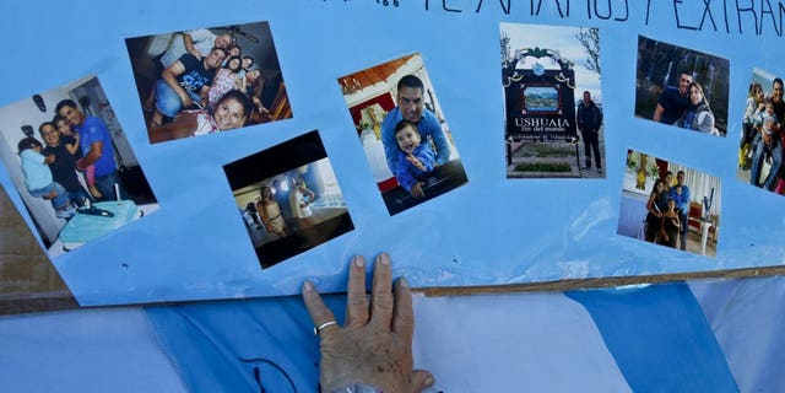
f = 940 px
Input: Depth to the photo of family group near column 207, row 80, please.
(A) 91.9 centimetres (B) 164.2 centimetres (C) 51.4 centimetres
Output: A
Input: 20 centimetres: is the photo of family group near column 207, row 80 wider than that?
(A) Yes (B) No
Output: B
